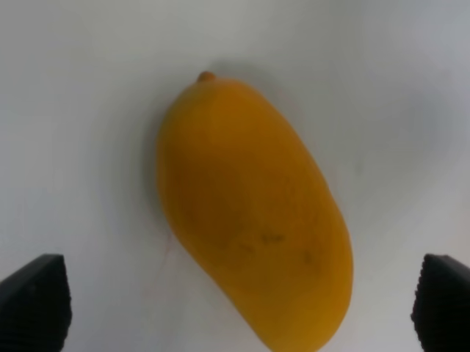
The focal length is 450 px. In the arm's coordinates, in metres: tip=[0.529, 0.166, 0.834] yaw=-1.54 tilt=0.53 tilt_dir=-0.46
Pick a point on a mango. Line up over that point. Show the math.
Mango: at (250, 213)
Where the gripper would land: (198, 262)
Error right in the image ≈ 0.015 m
Error up in the image ≈ 0.020 m
Image right, in the arm's axes = (cos(yaw), sin(yaw)) = (cos(-1.54), sin(-1.54)) = (0.031, -1.000)
Image up, in the arm's axes = (-sin(yaw), cos(yaw)) = (1.000, 0.031)
Move = error right × image right + error up × image up = 0.015 × (0.031, -1.000) + 0.020 × (1.000, 0.031) = (0.020, -0.014) m
Target = tip + move = (0.529, 0.166) + (0.020, -0.014) = (0.549, 0.152) m
Length of the move = √(0.020² + (-0.014)²) = 0.024 m
Already lined up (within 0.02 m)? 0.024 ≥ 0.02, so no
